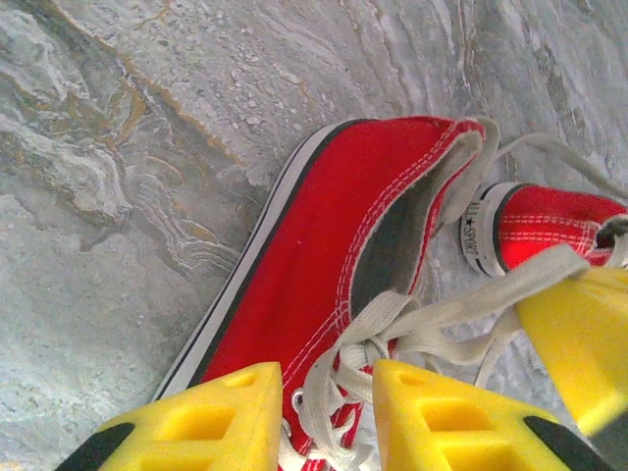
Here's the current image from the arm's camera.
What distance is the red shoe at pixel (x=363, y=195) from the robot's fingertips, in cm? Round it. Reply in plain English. Distance from the fingertips to the red shoe at pixel (x=363, y=195): 7 cm.
